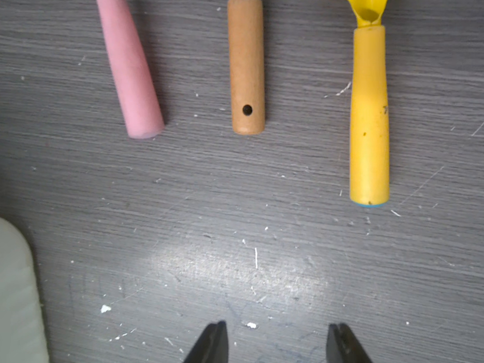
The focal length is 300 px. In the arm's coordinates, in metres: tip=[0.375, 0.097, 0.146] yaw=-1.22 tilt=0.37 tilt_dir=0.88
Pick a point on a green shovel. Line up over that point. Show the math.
Green shovel: pixel (246, 33)
Spot straight below the gripper: (323, 211)
Error right in the image ≈ -0.050 m
Error up in the image ≈ 0.113 m
Image right, in the arm's axes = (cos(yaw), sin(yaw)) = (cos(-1.22), sin(-1.22)) = (0.344, -0.939)
Image up, in the arm's axes = (-sin(yaw), cos(yaw)) = (0.939, 0.344)
Move = error right × image right + error up × image up = -0.050 × (0.344, -0.939) + 0.113 × (0.939, 0.344) = (0.089, 0.086) m
New position = tip + move = (0.375, 0.097) + (0.089, 0.086) = (0.464, 0.183) m
Length of the move = √(0.089² + 0.086²) = 0.124 m
Already lined up (within 0.02 m)? 0.124 ≥ 0.02, so no
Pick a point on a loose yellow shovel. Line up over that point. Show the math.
Loose yellow shovel: pixel (368, 104)
Spot straight below the gripper: (323, 211)
Error right in the image ≈ 0.027 m
Error up in the image ≈ 0.072 m
Image right, in the arm's axes = (cos(yaw), sin(yaw)) = (cos(-1.22), sin(-1.22)) = (0.344, -0.939)
Image up, in the arm's axes = (-sin(yaw), cos(yaw)) = (0.939, 0.344)
Move = error right × image right + error up × image up = 0.027 × (0.344, -0.939) + 0.072 × (0.939, 0.344) = (0.077, -0.001) m
New position = tip + move = (0.375, 0.097) + (0.077, -0.001) = (0.452, 0.096) m
Length of the move = √(0.077² + (-0.001)²) = 0.077 m
Already lined up (within 0.02 m)? 0.077 ≥ 0.02, so no
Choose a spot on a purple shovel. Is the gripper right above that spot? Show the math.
Purple shovel: pixel (121, 33)
Spot straight below the gripper: (323, 211)
Error right in the image ≈ -0.133 m
Error up in the image ≈ 0.115 m
Image right, in the arm's axes = (cos(yaw), sin(yaw)) = (cos(-1.22), sin(-1.22)) = (0.344, -0.939)
Image up, in the arm's axes = (-sin(yaw), cos(yaw)) = (0.939, 0.344)
Move = error right × image right + error up × image up = -0.133 × (0.344, -0.939) + 0.115 × (0.939, 0.344) = (0.062, 0.164) m
New position = tip + move = (0.375, 0.097) + (0.062, 0.164) = (0.437, 0.261) m
Length of the move = √(0.062² + 0.164²) = 0.175 m
Lined up (within 0.02 m)? 0.175 ≥ 0.02, so no
